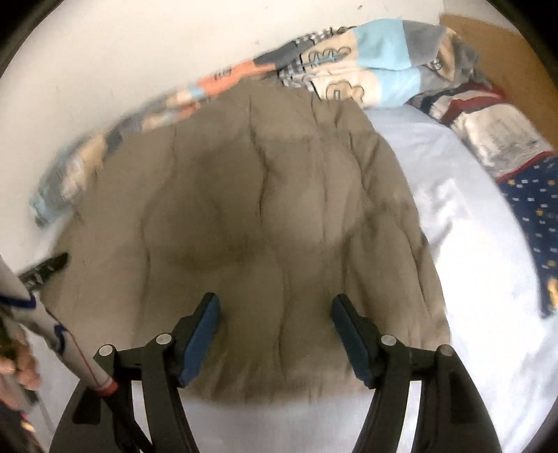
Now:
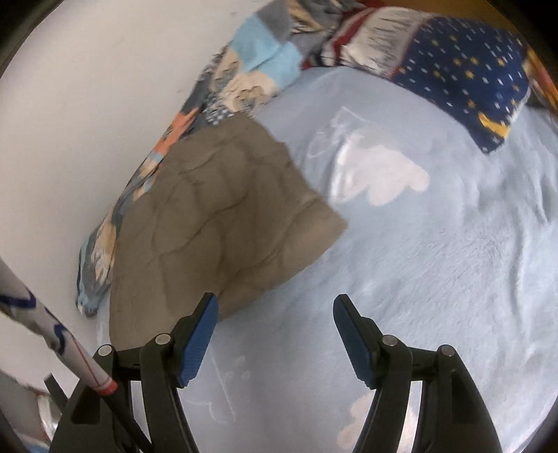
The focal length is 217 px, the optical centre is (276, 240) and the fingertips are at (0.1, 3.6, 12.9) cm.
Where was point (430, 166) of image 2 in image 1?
[508, 308]
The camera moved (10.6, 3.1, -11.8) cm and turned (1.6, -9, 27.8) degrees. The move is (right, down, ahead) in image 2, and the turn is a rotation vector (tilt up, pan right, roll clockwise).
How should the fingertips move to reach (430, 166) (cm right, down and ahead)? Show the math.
In image 1: (508, 308)
Lens distortion: too large to triangulate
Depth by eye ~ 19.5 cm
Right of the camera ~ 18.2 cm
Down from the camera ~ -8.8 cm
Offset = (right, down, depth) - fingertips = (18.2, -8.8, 19.5) - (0.1, 3.6, 12.9) = (18.1, -12.4, 6.6) cm
Would the fingertips close on that exact spot? no
